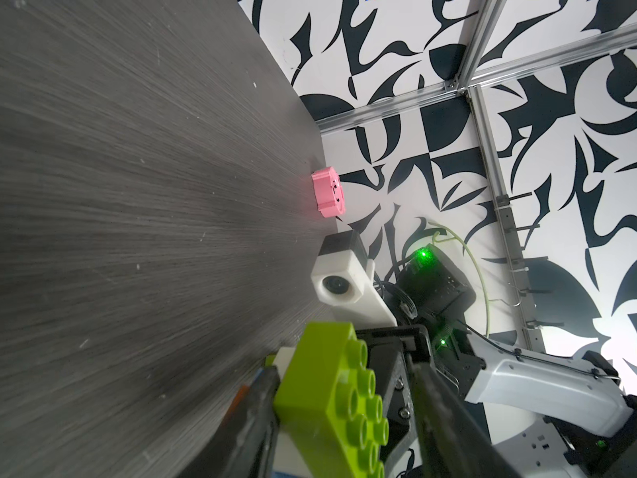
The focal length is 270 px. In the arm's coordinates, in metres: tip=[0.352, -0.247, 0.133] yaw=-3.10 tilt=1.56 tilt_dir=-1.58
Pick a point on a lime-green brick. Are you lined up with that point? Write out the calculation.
Lime-green brick: pixel (329, 405)
Where the gripper would land if lowered vertically: (74, 432)
Offset right in the picture ≈ -0.016 m, ignoring height (the point only appears right of the landing spot because of the viewpoint)
Offset up in the picture ≈ -0.015 m, ignoring height (the point only appears above the landing spot because of the viewpoint)
Picture right, in the arm's axes = (cos(yaw), sin(yaw)) = (cos(-3.10), sin(-3.10)) = (-0.999, -0.042)
Picture up, in the arm's axes = (-sin(yaw), cos(yaw)) = (0.042, -0.999)
Move = offset right × picture right + offset up × picture up = -0.016 × (-0.999, -0.042) + (-0.015) × (0.042, -0.999) = (0.015, 0.016) m
New position = tip + move = (0.352, -0.247) + (0.015, 0.016) = (0.367, -0.231) m
Length of the move = √(0.015² + 0.016²) = 0.022 m
Lined up (within 0.02 m)? 0.022 ≥ 0.02, so no
